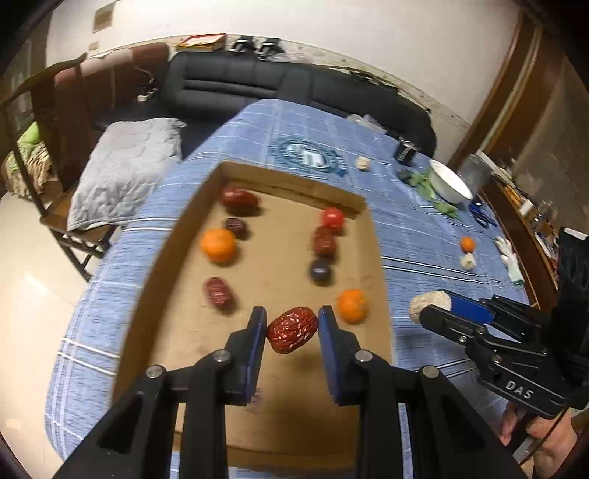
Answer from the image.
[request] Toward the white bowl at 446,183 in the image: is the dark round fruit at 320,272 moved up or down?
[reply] up
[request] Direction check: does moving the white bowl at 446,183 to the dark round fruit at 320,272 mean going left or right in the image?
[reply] left
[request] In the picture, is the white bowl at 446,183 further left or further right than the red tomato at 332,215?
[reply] right
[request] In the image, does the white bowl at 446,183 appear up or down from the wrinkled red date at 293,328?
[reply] up
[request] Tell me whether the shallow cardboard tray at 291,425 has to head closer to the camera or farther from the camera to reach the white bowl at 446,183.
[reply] farther
